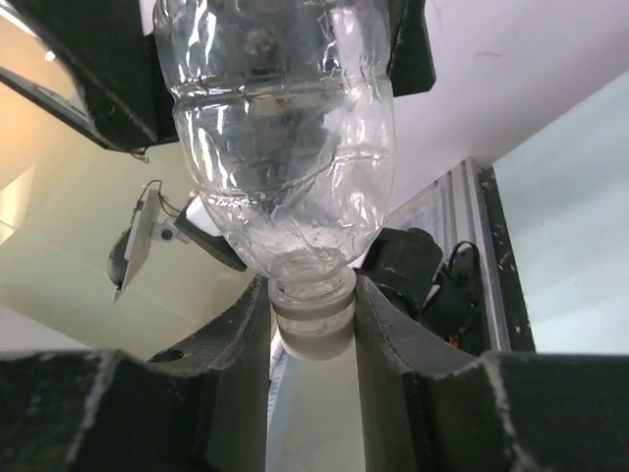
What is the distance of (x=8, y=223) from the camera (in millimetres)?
1322

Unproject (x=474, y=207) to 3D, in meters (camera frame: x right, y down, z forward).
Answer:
(0.229, -0.045, 0.564)

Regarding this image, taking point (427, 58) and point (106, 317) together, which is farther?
point (106, 317)

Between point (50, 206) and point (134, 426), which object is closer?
point (134, 426)

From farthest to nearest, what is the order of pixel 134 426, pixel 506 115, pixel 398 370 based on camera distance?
pixel 506 115
pixel 398 370
pixel 134 426

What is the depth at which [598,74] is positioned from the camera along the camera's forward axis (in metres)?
0.52

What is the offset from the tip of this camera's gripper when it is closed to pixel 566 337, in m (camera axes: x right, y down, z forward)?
(0.226, 0.073, 0.196)

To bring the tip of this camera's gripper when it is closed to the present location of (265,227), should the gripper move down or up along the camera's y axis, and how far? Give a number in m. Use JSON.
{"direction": "up", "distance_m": 0.020}

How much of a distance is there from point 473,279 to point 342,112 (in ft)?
1.39

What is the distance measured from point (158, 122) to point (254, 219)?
0.219 feet

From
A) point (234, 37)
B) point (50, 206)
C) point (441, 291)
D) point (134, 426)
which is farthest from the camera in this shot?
point (50, 206)

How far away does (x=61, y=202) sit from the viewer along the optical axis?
4.378ft

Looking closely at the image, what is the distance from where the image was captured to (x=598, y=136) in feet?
1.47

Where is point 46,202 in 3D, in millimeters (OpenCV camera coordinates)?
(-949, -127, 1325)

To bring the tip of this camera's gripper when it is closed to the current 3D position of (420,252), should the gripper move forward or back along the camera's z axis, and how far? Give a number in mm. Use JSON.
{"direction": "forward", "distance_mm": 249}

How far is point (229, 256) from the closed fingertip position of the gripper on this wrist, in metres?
0.39

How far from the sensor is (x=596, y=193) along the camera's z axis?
15.97 inches

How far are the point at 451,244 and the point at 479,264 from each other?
76mm

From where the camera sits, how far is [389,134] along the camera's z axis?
0.387 ft

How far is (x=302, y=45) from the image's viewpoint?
9.6cm

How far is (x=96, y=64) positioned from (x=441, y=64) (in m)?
0.56

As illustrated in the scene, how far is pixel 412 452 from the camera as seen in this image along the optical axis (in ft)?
0.22

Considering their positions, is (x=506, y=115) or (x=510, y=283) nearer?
(x=510, y=283)

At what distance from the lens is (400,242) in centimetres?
40.6

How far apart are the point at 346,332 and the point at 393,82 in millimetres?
92

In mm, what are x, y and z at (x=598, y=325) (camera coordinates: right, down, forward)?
(242, 76, 329)

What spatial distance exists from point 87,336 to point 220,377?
1746 millimetres
